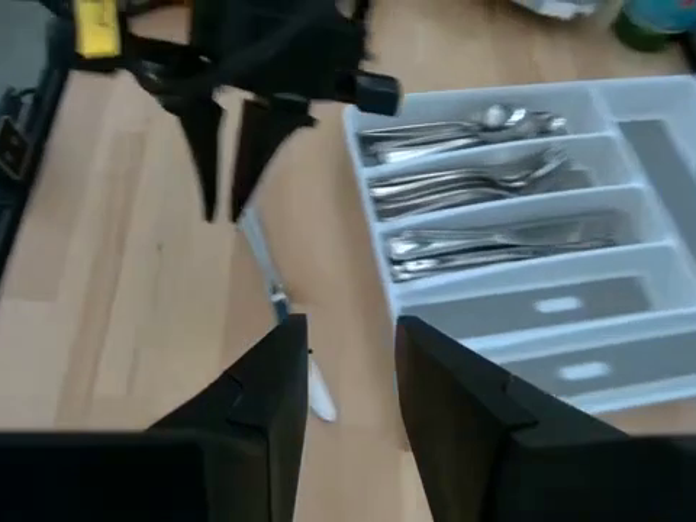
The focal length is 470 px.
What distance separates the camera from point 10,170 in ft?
1.267

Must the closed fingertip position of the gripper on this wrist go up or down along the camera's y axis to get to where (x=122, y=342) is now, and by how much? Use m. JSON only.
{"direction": "down", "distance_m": 0.047}

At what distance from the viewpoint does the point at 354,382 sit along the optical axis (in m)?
0.379

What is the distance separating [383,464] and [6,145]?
0.407 metres

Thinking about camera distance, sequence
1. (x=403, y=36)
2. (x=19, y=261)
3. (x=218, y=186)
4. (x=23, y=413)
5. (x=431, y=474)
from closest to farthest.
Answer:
(x=431, y=474), (x=218, y=186), (x=23, y=413), (x=19, y=261), (x=403, y=36)

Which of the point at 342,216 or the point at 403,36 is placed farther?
the point at 403,36

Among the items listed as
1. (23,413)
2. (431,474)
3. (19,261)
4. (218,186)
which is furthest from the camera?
(19,261)

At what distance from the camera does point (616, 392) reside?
15.58 inches

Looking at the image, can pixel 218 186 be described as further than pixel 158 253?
No

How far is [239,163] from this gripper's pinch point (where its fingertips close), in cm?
20.1

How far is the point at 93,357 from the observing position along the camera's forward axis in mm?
356

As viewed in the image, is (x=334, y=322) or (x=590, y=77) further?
(x=590, y=77)

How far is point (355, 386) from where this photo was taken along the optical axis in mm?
377

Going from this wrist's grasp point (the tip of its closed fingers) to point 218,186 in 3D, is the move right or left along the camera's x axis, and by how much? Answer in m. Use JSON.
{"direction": "left", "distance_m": 0.077}

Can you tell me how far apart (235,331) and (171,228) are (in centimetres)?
11.4

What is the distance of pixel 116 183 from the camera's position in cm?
42.6

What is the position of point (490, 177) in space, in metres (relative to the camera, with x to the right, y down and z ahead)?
(0.135, -0.079, 0.460)

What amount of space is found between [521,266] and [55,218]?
0.409 meters

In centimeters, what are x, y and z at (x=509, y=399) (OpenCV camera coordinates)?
(2.3, 2.0, 6.9)

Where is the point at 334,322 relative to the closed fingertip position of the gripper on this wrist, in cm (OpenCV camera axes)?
(-1.4, 3.3, 28.8)

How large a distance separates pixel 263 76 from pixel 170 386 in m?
0.245

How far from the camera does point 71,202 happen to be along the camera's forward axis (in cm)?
41.2

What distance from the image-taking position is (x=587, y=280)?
1.461ft

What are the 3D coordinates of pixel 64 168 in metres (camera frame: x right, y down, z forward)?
(-0.269, -0.088, 0.426)

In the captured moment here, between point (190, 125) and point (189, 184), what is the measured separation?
205mm

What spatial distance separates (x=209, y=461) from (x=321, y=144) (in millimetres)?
462

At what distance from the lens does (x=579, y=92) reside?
0.494 metres
